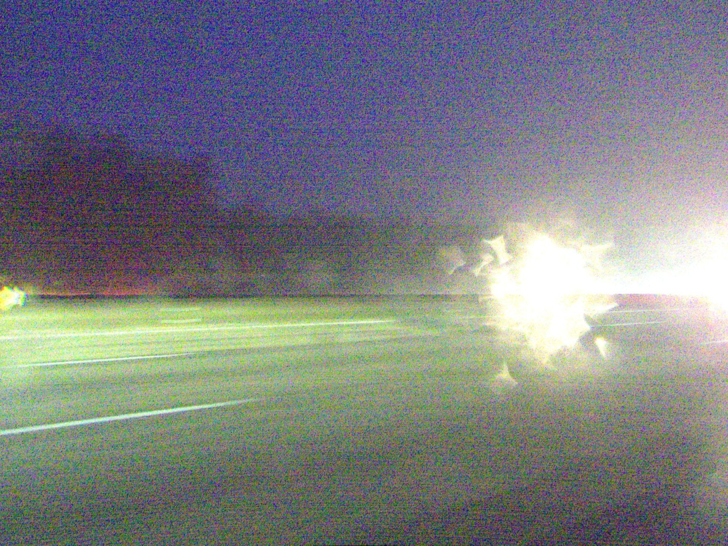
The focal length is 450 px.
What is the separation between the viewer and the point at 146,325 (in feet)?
40.8

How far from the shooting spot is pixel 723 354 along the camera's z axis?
29.7ft

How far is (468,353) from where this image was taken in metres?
8.87

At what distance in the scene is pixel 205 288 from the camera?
16.3m

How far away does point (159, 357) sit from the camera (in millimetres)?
8025

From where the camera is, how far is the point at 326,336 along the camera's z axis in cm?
1089

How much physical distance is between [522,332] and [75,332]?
37.9 ft

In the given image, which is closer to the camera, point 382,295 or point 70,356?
point 70,356

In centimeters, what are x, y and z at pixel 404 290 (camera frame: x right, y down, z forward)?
(191, 82, 2103)

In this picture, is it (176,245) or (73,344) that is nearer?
(73,344)

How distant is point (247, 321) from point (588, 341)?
945 centimetres

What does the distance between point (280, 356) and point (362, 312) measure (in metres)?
8.23

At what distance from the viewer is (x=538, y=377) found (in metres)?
6.84

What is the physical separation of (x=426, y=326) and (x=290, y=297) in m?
4.70

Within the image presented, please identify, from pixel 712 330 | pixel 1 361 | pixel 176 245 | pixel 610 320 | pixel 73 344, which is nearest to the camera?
pixel 1 361

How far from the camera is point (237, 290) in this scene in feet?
55.4

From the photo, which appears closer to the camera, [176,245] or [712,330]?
[712,330]

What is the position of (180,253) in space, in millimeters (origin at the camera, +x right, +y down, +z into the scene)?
(-19360, -1940, 47158)

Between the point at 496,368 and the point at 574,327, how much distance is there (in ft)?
23.9

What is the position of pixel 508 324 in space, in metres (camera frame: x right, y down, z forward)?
(4.46, 1.52, 13.85)

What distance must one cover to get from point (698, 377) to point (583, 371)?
1582 mm

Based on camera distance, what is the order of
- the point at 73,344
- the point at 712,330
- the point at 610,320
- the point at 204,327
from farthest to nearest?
the point at 610,320
the point at 712,330
the point at 204,327
the point at 73,344

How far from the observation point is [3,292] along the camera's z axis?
13288 millimetres
